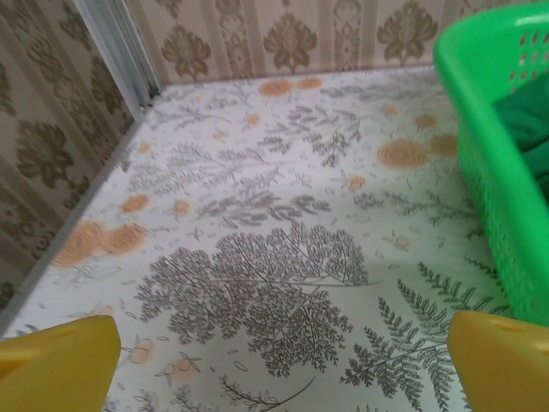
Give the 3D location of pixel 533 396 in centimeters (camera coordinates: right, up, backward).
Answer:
(5.0, -3.7, -6.5)

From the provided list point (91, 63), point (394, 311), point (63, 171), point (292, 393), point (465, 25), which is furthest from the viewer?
point (91, 63)

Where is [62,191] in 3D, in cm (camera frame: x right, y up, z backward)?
(-23.2, 1.6, -35.8)

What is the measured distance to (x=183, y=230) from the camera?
10.37 inches

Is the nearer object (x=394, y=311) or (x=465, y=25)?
(x=394, y=311)

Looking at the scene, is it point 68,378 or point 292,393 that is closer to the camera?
point 68,378

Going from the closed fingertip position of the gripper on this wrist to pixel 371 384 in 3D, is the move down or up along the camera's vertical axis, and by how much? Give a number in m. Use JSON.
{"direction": "down", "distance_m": 0.058}

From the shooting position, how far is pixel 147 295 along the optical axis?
0.746 ft

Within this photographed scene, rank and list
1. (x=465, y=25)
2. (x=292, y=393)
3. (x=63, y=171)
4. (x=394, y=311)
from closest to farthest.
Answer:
1. (x=292, y=393)
2. (x=394, y=311)
3. (x=465, y=25)
4. (x=63, y=171)

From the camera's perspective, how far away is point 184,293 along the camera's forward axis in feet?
0.738

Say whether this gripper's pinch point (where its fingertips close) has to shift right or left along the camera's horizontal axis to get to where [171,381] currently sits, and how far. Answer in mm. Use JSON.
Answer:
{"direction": "left", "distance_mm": 61}

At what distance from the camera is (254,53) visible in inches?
17.28

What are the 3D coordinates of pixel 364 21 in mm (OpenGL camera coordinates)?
(103, 220, -394)

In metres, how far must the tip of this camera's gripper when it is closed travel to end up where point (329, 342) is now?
0.109

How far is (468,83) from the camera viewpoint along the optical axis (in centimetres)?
16.8

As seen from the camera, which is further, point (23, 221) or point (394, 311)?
point (23, 221)

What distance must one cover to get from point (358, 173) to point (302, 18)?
0.237 m

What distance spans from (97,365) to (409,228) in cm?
20.6

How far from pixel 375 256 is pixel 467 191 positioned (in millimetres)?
92

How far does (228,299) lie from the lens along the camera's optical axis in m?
0.217

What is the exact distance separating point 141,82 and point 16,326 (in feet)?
1.136

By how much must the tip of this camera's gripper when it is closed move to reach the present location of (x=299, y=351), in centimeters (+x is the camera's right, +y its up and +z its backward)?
(1.1, -4.8, -9.5)

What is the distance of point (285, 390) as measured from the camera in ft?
0.579

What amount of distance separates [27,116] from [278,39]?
0.957ft

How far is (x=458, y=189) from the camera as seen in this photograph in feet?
0.828

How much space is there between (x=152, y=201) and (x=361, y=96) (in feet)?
0.785

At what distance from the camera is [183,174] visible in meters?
0.310
